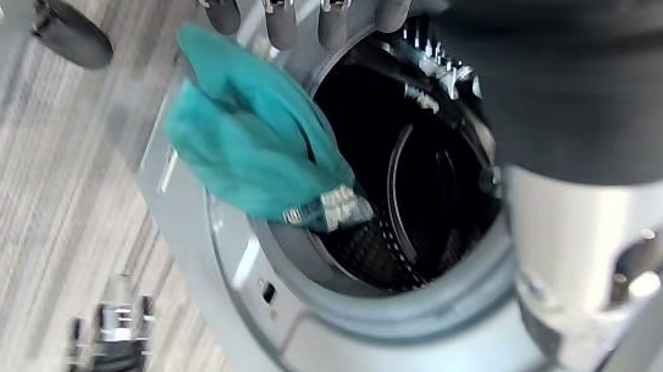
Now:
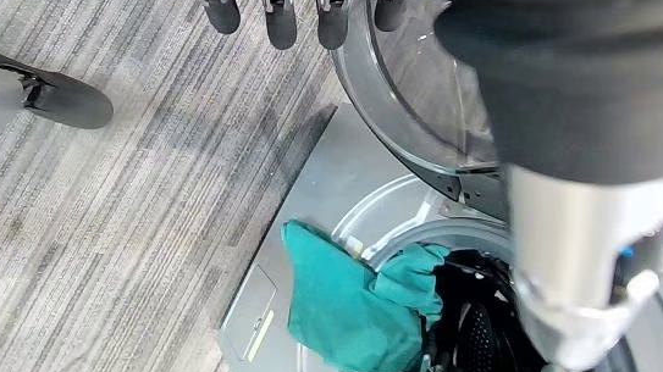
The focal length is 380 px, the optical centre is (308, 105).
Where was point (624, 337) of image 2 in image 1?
hidden
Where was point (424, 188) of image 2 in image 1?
out of view
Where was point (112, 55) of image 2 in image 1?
out of view
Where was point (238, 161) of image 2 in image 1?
out of view
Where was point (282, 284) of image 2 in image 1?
hidden
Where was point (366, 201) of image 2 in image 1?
hidden
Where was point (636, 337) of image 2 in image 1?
hidden
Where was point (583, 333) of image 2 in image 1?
on the gripper
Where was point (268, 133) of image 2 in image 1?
out of view
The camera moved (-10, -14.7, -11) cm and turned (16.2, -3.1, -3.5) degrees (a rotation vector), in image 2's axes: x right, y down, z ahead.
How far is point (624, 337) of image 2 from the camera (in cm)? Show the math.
Same point in image 1: hidden, so can't triangulate
Estimated depth ≈ 34.3 cm
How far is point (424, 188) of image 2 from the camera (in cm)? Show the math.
Same point in image 1: out of view, so can't triangulate
Estimated depth ≈ 57.1 cm
